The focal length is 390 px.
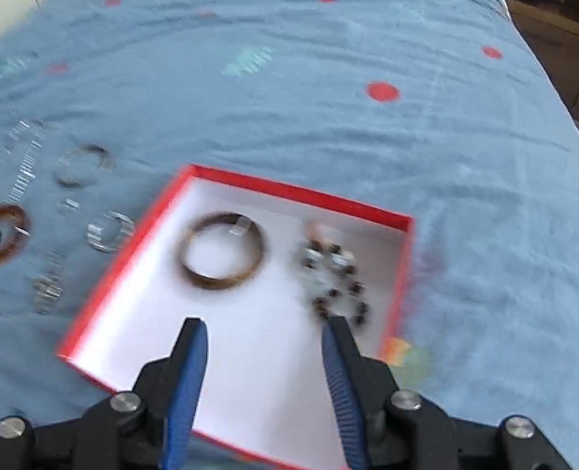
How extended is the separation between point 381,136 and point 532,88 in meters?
0.35

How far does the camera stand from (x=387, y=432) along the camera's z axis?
0.07m

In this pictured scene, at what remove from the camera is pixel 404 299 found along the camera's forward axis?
29.0cm

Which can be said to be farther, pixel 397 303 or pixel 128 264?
pixel 128 264

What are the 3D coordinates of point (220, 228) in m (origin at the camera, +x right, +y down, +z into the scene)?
(-0.061, -0.006, 0.343)

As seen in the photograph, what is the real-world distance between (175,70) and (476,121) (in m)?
0.42

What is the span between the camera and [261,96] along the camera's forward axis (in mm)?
469

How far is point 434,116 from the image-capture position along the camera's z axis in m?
0.44

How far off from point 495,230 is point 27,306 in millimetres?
435

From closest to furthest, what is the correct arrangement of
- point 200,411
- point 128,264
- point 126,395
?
point 126,395 → point 200,411 → point 128,264

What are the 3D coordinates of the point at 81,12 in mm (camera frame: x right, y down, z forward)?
(-516, -560, 762)

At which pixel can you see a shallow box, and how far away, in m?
(302,194), 0.324 m

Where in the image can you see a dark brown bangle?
(224, 257)

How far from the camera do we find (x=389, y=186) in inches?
14.48

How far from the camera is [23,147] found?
42.7cm

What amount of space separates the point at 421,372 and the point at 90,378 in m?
0.24

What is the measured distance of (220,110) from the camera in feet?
1.48

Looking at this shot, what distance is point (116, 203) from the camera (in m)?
0.36

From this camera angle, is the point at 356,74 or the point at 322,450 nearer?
the point at 322,450
